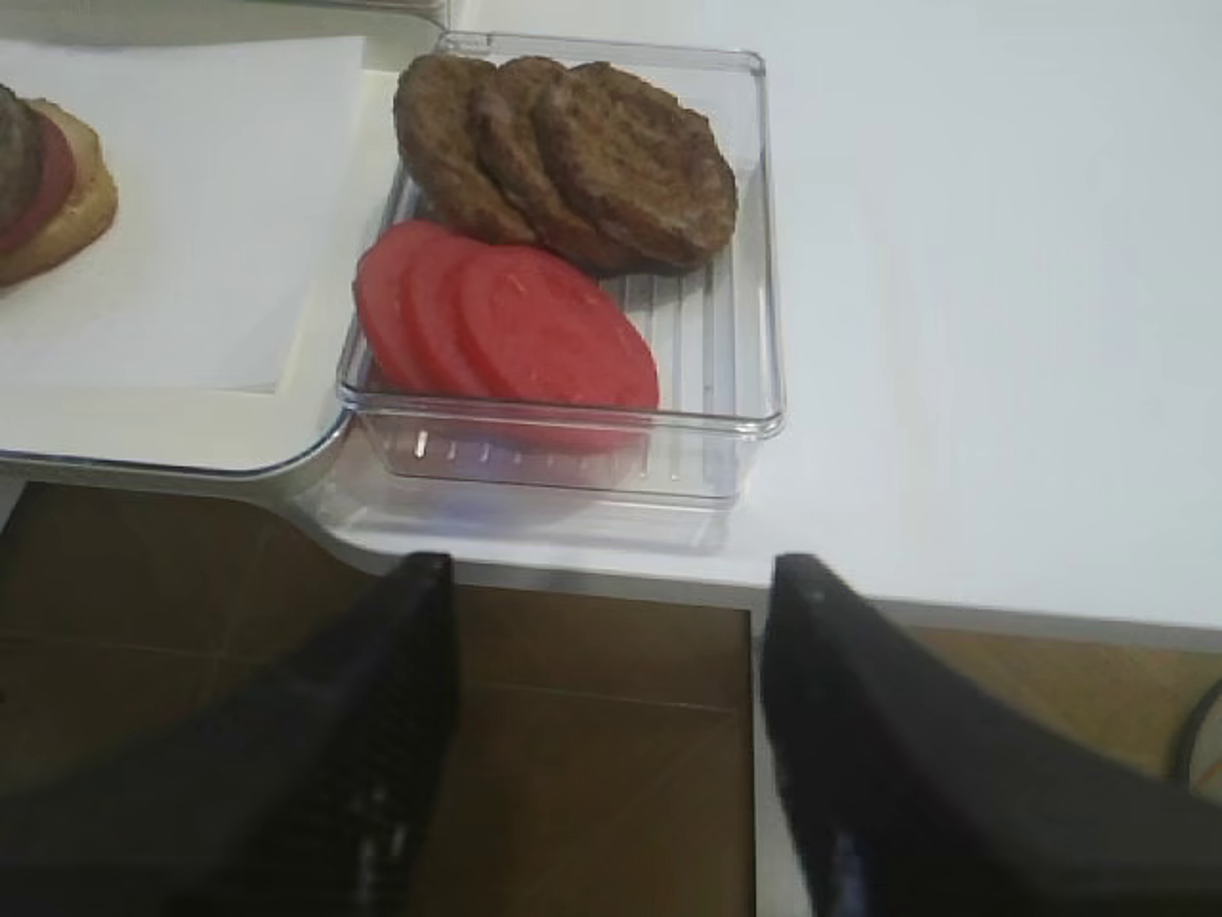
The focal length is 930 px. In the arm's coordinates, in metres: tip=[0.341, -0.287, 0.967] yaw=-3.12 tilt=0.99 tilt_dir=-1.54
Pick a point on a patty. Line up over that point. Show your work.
Patty: pixel (440, 86)
Spot straight below the gripper: (617, 859)
Error right in the picture ≈ -0.062 m
Error up in the picture ≈ 0.241 m
Picture right, in the arm's axes = (cos(yaw), sin(yaw)) = (cos(-3.12), sin(-3.12)) = (-1.000, -0.022)
Picture up, in the arm's axes = (-sin(yaw), cos(yaw)) = (0.022, -1.000)
Move = error right × picture right + error up × picture up = -0.062 × (-1.000, -0.022) + 0.241 × (0.022, -1.000) = (0.067, -0.240) m
Goal = tip + move = (0.341, -0.287) + (0.067, -0.240) = (0.408, -0.527) m
Distance to move = √(0.067² + (-0.240)²) = 0.249 m
Lined up already (within 0.02 m)? 0.249 ≥ 0.02, so no
